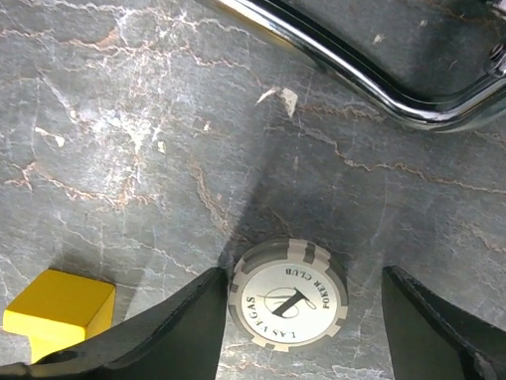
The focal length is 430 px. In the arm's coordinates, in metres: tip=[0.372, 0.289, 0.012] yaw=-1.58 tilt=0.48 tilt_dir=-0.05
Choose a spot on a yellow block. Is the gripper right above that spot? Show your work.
Yellow block: pixel (60, 312)
Where the gripper would land: (304, 274)
Gap right in the picture ≈ -0.078 m
Gap up in the picture ≈ -0.005 m
Picture right, in the arm's axes = (cos(yaw), sin(yaw)) = (cos(-1.58), sin(-1.58)) = (-0.009, -1.000)
Picture up, in the arm's axes = (-sin(yaw), cos(yaw)) = (1.000, -0.009)
Move = gap right × picture right + gap up × picture up = -0.078 × (-0.009, -1.000) + (-0.005) × (1.000, -0.009) = (-0.004, 0.078) m
Target = tip + move = (0.372, 0.289) + (-0.004, 0.078) = (0.368, 0.367) m
Distance to move = √((-0.004)² + 0.078²) = 0.078 m
Lined up (within 0.02 m)? 0.078 ≥ 0.02, so no
